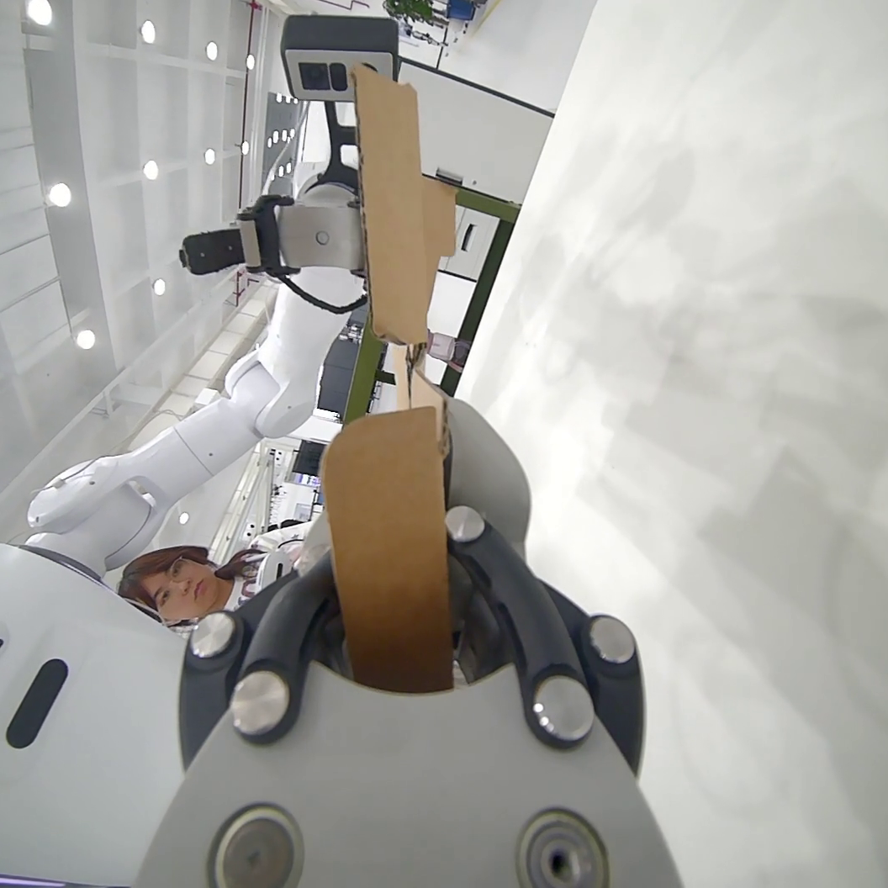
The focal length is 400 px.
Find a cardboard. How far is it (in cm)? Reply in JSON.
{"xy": [383, 473], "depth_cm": 7.9}
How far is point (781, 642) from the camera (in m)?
0.148
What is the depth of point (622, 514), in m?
0.258
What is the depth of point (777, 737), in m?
0.140
